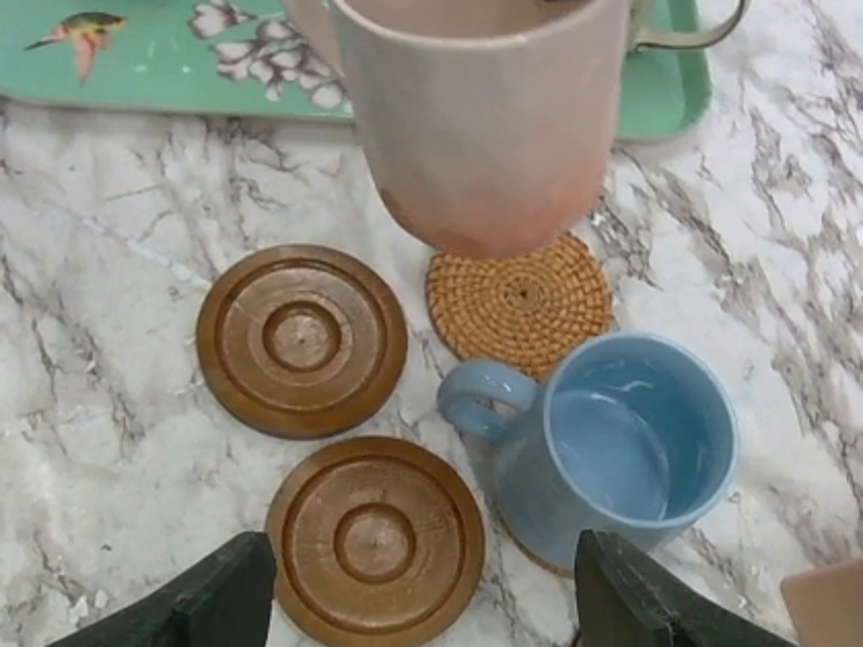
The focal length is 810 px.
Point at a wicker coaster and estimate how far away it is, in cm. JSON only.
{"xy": [520, 310], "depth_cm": 45.9}
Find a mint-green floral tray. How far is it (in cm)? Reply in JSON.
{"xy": [60, 29], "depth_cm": 46.6}
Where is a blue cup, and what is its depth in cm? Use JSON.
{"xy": [625, 448], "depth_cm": 43.5}
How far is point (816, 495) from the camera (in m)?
0.461
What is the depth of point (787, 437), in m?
0.469
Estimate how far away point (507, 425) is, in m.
0.398
